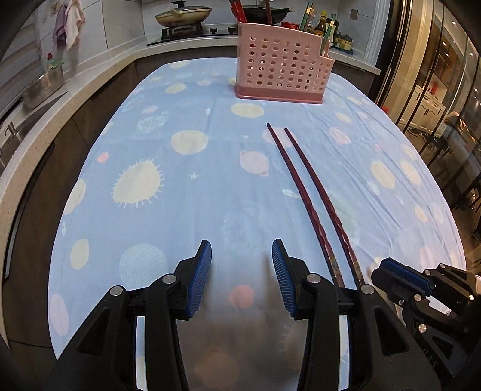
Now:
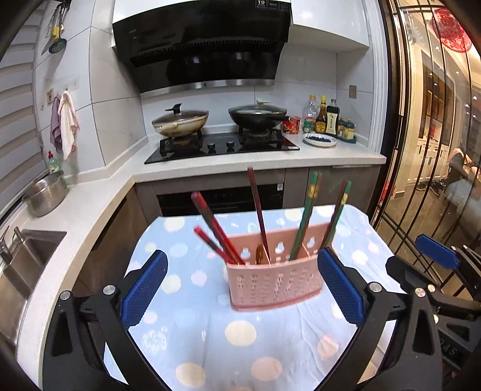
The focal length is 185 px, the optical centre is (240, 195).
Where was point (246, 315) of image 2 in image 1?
[251, 100]
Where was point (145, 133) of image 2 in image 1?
[143, 32]
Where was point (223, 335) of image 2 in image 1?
[229, 110]
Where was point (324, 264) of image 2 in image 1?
on the gripper
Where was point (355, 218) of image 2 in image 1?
[348, 84]
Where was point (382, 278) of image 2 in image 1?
[378, 119]
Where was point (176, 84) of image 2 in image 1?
out of view
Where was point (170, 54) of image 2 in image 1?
out of view
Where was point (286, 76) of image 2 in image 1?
out of view
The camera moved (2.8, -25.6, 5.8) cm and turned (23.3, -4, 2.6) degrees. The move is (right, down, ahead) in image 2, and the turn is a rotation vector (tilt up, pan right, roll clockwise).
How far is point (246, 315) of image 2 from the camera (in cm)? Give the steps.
Same point in image 1: (251, 100)
Lens distortion: too large to triangulate
Depth ≈ 28.5 cm
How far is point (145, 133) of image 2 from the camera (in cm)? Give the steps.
Same point in image 1: (143, 32)
Lens distortion: too large to triangulate
Depth ≈ 114.0 cm
